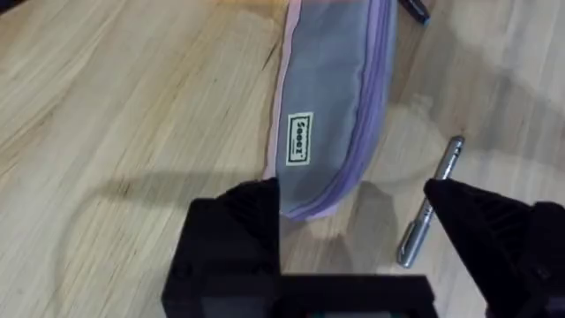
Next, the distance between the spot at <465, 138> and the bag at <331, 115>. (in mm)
Close to 195 mm.
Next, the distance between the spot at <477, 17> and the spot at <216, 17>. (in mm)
Close to 288 mm.
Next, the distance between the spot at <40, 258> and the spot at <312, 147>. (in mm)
Close to 222 mm.
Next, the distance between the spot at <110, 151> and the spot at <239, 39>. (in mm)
Close to 153 mm.
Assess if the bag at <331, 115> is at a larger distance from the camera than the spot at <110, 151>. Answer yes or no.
No
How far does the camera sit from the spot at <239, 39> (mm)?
305 mm, roughly.
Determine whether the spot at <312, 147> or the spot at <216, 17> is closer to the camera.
The spot at <312, 147> is in front.
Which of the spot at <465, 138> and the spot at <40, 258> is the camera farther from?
The spot at <465, 138>, by depth.
